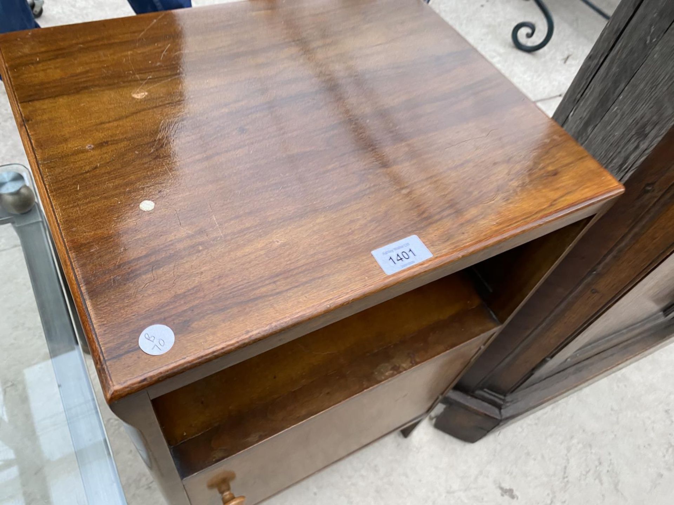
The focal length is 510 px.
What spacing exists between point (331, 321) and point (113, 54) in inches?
13.1

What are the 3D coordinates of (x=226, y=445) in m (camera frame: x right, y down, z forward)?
(-0.10, 0.18, 0.49)

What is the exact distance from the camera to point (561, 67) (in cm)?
155

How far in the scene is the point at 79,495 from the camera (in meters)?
0.55

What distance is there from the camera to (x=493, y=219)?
1.32 ft

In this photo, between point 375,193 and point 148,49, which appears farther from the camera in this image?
point 148,49

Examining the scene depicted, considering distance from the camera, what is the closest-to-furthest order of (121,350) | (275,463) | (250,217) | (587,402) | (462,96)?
(121,350), (250,217), (462,96), (275,463), (587,402)

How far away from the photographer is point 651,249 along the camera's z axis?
0.56 m

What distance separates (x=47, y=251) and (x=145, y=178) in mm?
371

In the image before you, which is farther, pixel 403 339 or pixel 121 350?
pixel 403 339

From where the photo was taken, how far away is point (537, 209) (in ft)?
1.34

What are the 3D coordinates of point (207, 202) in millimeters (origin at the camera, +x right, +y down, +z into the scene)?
(-98, -38, 388)

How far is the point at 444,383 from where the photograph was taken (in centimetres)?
73

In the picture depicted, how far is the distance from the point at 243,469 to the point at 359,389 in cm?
16

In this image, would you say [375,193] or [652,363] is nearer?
[375,193]

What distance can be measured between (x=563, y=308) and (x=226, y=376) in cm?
43

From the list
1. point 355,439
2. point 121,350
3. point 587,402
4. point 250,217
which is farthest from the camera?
point 587,402

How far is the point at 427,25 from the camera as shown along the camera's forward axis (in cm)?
56

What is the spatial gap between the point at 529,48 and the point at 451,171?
1.34 metres

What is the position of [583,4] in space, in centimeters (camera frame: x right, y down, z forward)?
(89, -89, 184)

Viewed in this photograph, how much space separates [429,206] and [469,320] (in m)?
0.22

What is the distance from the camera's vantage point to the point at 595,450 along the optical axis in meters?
1.00

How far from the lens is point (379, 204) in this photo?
40 cm
